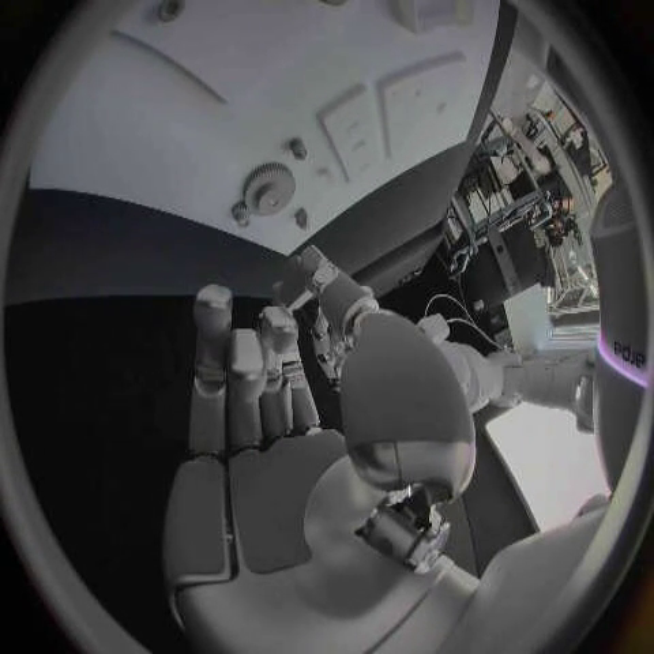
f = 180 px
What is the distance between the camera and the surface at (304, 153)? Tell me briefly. From where the picture was taken, the surface at (304, 153) is about 14.9 centimetres away.
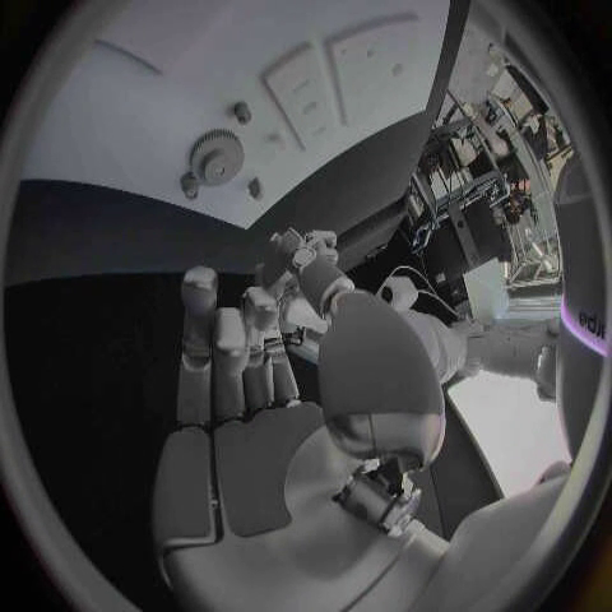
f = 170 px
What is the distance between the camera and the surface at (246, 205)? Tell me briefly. From where the picture was taken, the surface at (246, 205) is about 26.5 centimetres away.
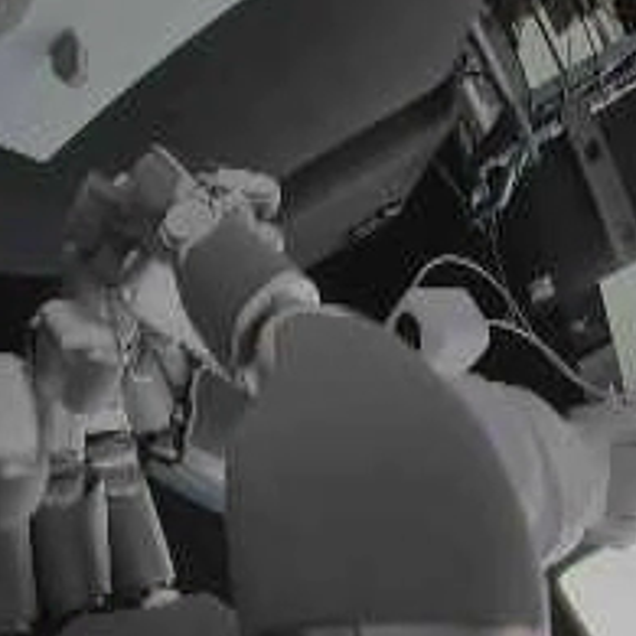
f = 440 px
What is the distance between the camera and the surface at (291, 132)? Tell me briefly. From where the picture was taken, the surface at (291, 132) is about 55.2 centimetres away.
